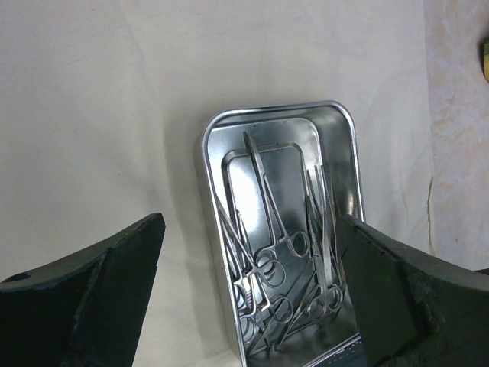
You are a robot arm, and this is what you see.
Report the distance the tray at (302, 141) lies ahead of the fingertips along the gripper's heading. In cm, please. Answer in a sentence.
The remaining forward travel before the fingers are even with the tray at (302, 141) is 15.7 centimetres.
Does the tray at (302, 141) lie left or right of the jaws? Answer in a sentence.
The lateral correction needed for the tray at (302, 141) is to the right.
